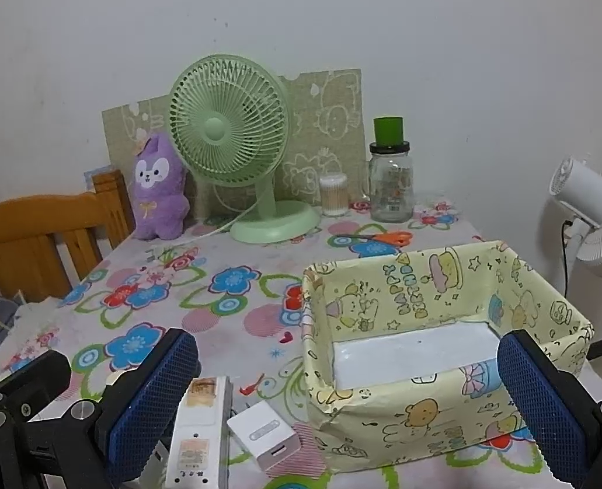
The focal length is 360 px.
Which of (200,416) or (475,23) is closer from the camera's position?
(200,416)

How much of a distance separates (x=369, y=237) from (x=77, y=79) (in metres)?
0.770

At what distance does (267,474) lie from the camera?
23.5 centimetres

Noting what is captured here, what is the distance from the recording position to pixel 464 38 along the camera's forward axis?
1.989 feet

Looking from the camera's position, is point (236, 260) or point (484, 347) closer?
point (484, 347)

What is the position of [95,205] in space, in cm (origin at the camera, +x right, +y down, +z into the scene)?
(-50.2, -8.7, 76.7)

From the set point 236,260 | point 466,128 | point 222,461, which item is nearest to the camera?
point 222,461

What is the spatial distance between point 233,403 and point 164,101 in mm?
649

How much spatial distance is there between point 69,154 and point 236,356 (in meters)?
0.736

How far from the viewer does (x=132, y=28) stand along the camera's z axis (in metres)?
0.634

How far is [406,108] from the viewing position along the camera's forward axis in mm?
684

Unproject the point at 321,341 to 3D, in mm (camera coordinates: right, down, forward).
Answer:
(15, 78, 282)

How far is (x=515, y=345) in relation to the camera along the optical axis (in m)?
0.091

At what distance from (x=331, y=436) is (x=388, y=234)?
0.436m

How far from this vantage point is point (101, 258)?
0.862 m

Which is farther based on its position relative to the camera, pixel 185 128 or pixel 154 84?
pixel 154 84

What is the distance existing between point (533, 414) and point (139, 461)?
102 millimetres

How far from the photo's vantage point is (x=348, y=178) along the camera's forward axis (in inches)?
29.69

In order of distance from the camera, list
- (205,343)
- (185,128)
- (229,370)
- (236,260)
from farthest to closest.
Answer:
(236,260) > (185,128) > (205,343) > (229,370)

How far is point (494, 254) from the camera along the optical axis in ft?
1.025

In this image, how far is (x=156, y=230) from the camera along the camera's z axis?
2.320ft

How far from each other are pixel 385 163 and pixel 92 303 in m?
0.546

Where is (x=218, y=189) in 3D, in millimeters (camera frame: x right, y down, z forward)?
(-185, -120, 781)
